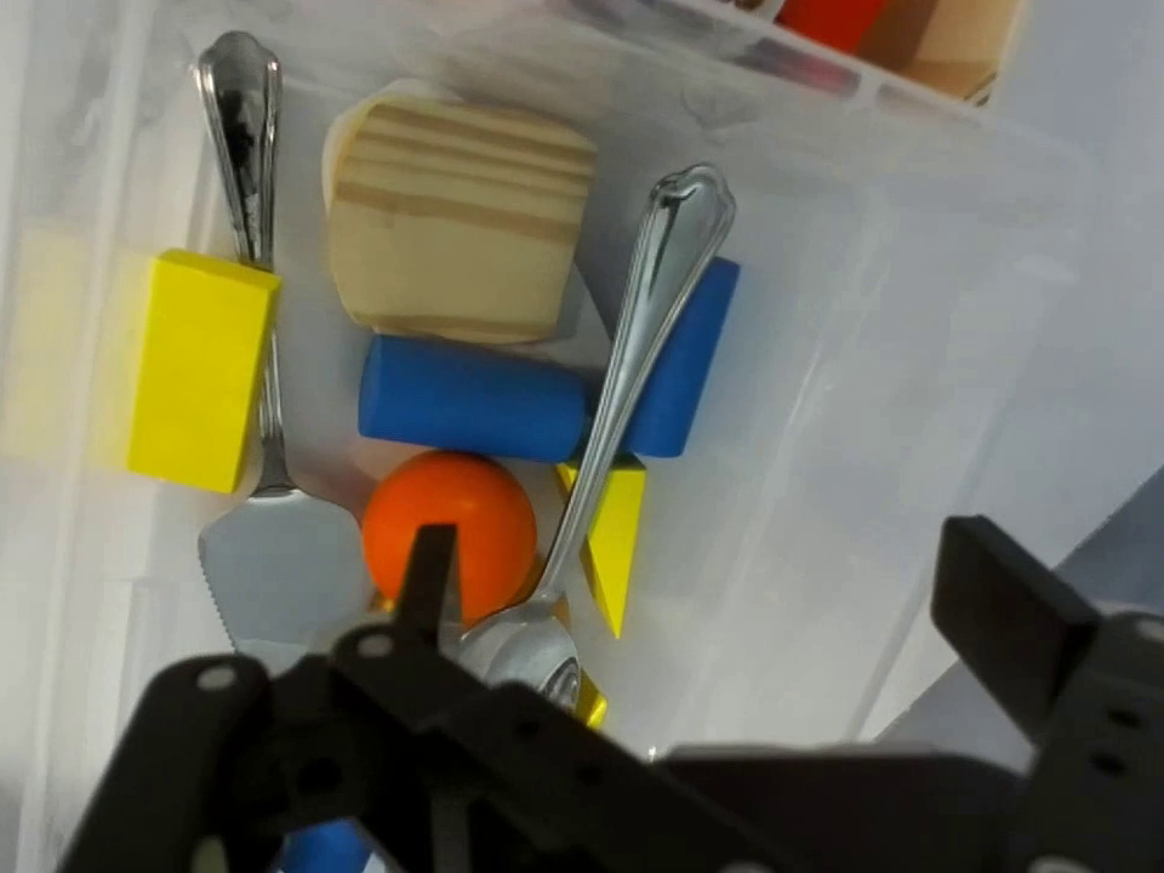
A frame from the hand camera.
**Question:** For a two-finger grasp, how wide is the yellow block at (210,295)?
**Answer:** 1.2 inches wide.

**Question:** What's the range from the camera to the yellow block at (210,295)?
**Answer:** It's about 9.3 inches away.

**Question:** What does the yellow block at (210,295) measure lengthwise?
**Answer:** It's about 2.6 inches long.

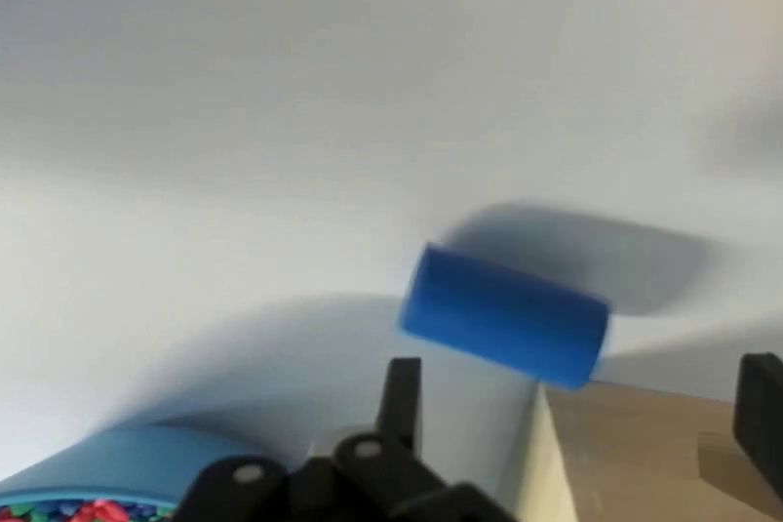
**Question:** For a two-finger grasp, how wide is the blue cylindrical block at (493,312)?
**Answer:** 1.2 inches wide.

**Question:** What's the range from the camera to the blue cylindrical block at (493,312)?
**Answer:** It's about 9.0 inches away.

**Question:** What does the blue cylindrical block at (493,312) measure lengthwise?
**Answer:** It's about 2.5 inches long.

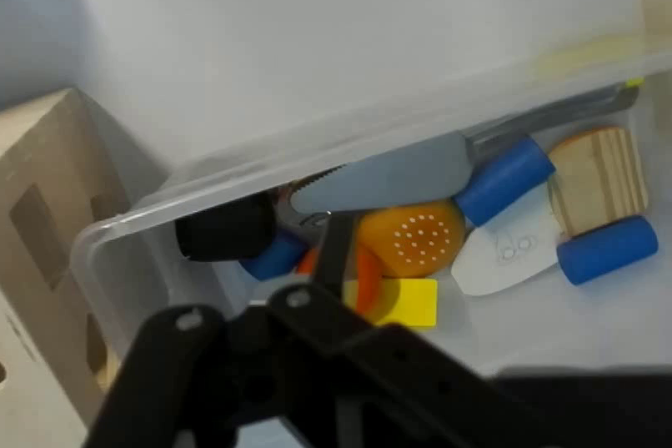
**Question:** What's the range from the camera to the blue cylindrical block at (614,245)?
**Answer:** It's about 16.6 inches away.

